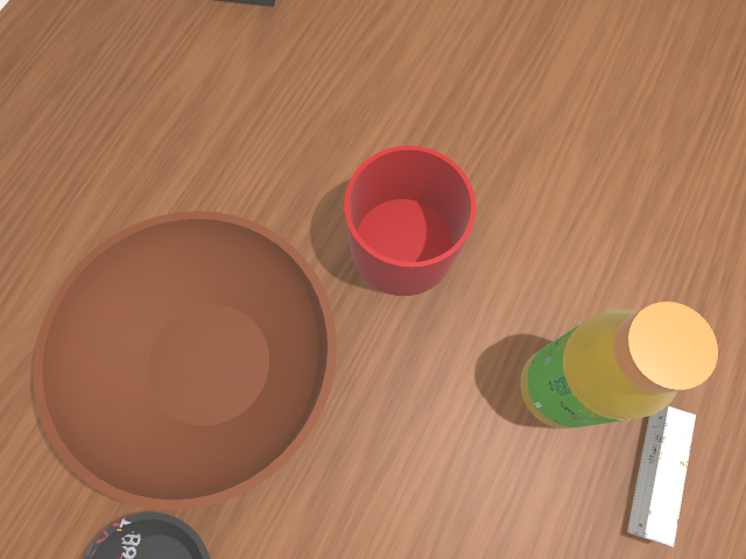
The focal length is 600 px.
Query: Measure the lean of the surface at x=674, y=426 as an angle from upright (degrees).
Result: 90°
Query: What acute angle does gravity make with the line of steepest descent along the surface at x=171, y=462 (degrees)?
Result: 45°
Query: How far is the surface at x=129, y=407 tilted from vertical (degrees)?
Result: 50°
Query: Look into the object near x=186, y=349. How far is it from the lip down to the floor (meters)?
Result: 0.041 metres
